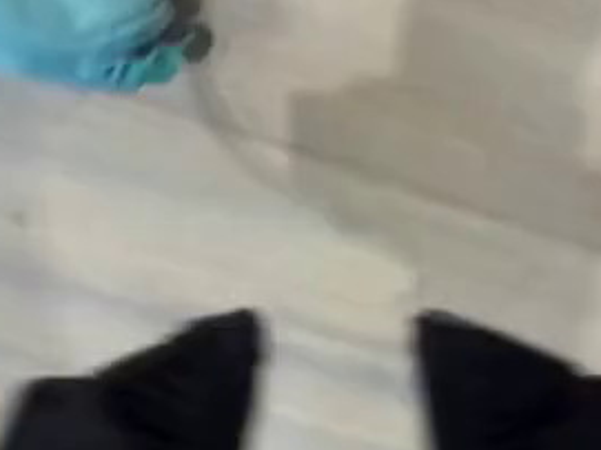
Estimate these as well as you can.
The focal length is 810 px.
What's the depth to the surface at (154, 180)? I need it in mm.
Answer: around 391 mm
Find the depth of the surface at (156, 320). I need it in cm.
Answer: around 42.2 cm
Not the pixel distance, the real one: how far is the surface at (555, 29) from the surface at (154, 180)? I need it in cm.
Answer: around 19.5 cm
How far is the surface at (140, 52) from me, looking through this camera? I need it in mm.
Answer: around 327 mm
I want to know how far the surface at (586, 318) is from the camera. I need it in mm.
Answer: around 413 mm
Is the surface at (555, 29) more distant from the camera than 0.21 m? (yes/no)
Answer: yes
